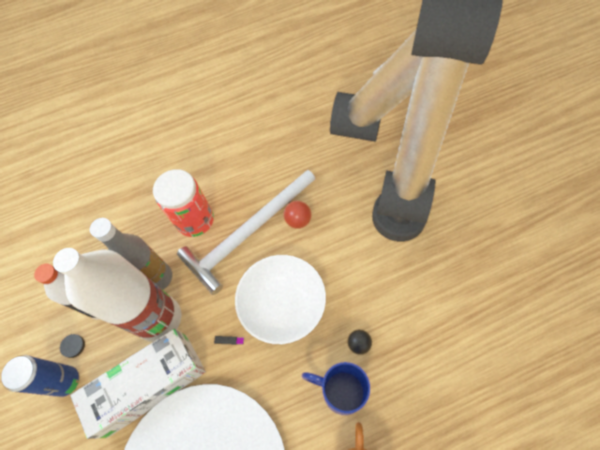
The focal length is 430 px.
Q: Now determine: the spot at (87, 268) or the cap at (72, 346), which is farther from the camera?
A: cap at (72, 346)
Q: When you look at this picture and think about how far things are from the camera, which would you say is nearer, the box at (137, 384) or the bottle at (117, 292)?
A: bottle
Q: How distant is the can at (39, 377) from the box at (137, 384)? [cm] A rough figure will do.
A: 14
Q: Range to the can at (39, 377)? [cm] A rough figure will do.
A: 66
Q: Could you estimate how far the spot at (181, 356) is from the camera? [cm] A rough figure will do.
A: 71
Q: How far away does the spot at (135, 403) sit from the point where this was shot? [cm] A rough figure will do.
A: 68
Q: Please tell me the depth of the spot at (95, 406) as seen from the camera. [cm] A rough figure will do.
A: 68
Q: Please tell me the depth of the spot at (169, 323) as seen from the camera. [cm] A rough figure will do.
A: 76
